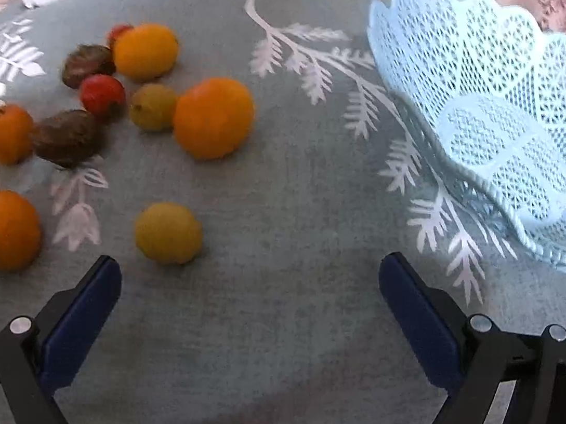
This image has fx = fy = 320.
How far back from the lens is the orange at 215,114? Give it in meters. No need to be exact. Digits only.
0.14
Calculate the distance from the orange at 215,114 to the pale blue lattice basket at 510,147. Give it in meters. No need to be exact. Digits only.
0.17
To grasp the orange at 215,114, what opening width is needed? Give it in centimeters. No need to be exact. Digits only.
4
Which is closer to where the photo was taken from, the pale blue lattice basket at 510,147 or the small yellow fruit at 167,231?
small yellow fruit
